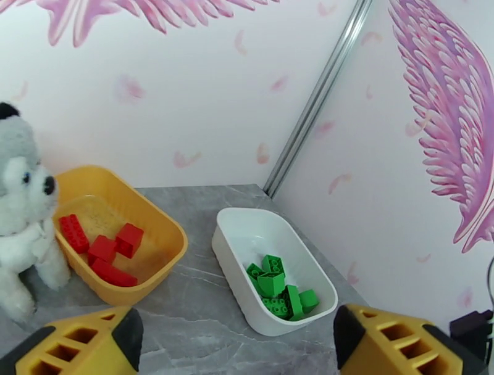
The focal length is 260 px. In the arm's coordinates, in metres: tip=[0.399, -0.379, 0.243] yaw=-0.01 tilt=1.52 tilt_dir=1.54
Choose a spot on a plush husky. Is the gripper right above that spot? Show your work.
Plush husky: at (21, 216)
Where the gripper would land: below the picture
Offset right in the picture ≈ -0.174 m
Offset up in the picture ≈ 0.079 m
Picture right, in the arm's axes = (cos(yaw), sin(yaw)) = (cos(-0.01), sin(-0.01)) = (1.000, -0.010)
Picture up, in the arm's axes = (-sin(yaw), cos(yaw)) = (0.010, 1.000)
Move = offset right * picture right + offset up * picture up = -0.174 * (1.000, -0.010) + 0.079 * (0.010, 1.000) = (-0.173, 0.081) m
Goal = tip + move = (0.399, -0.379) + (-0.173, 0.081) = (0.226, -0.298) m
Length of the move = sqrt((-0.173)^2 + 0.081^2) = 0.191 m
Lined up (within 0.02 m)? 0.191 >= 0.02, so no
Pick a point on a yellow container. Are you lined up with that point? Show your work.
Yellow container: at (167, 228)
Where the gripper would land: below the picture
Offset right in the picture ≈ -0.041 m
Offset up in the picture ≈ 0.251 m
Picture right, in the arm's axes = (cos(yaw), sin(yaw)) = (cos(-0.01), sin(-0.01)) = (1.000, -0.010)
Picture up, in the arm's axes = (-sin(yaw), cos(yaw)) = (0.010, 1.000)
Move = offset right * picture right + offset up * picture up = -0.041 * (1.000, -0.010) + 0.251 * (0.010, 1.000) = (-0.038, 0.251) m
Goal = tip + move = (0.399, -0.379) + (-0.038, 0.251) = (0.361, -0.128) m
Length of the move = sqrt((-0.038)^2 + 0.251^2) = 0.254 m
Lined up (within 0.02 m)? 0.254 >= 0.02, so no
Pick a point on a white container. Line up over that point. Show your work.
White container: at (247, 234)
Where the gripper would land: below the picture
Offset right in the picture ≈ 0.113 m
Offset up in the picture ≈ 0.352 m
Picture right, in the arm's axes = (cos(yaw), sin(yaw)) = (cos(-0.01), sin(-0.01)) = (1.000, -0.010)
Picture up, in the arm's axes = (-sin(yaw), cos(yaw)) = (0.010, 1.000)
Move = offset right * picture right + offset up * picture up = 0.113 * (1.000, -0.010) + 0.352 * (0.010, 1.000) = (0.117, 0.351) m
Goal = tip + move = (0.399, -0.379) + (0.117, 0.351) = (0.516, -0.028) m
Length of the move = sqrt(0.117^2 + 0.351^2) = 0.370 m
Lined up already (within 0.02 m)? 0.370 >= 0.02, so no
